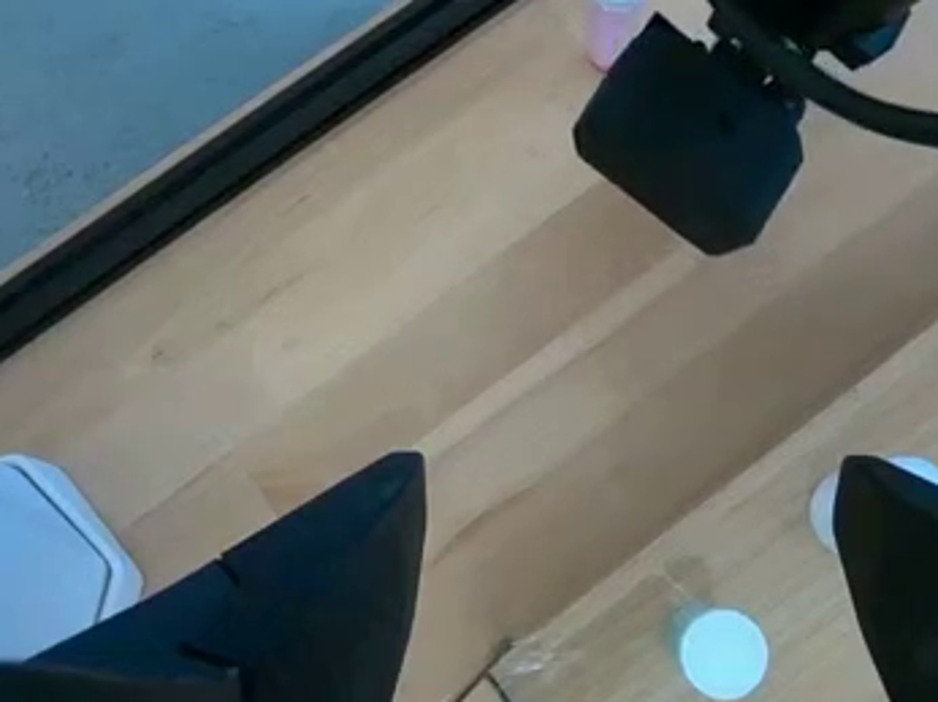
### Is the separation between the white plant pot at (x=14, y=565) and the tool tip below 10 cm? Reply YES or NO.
NO

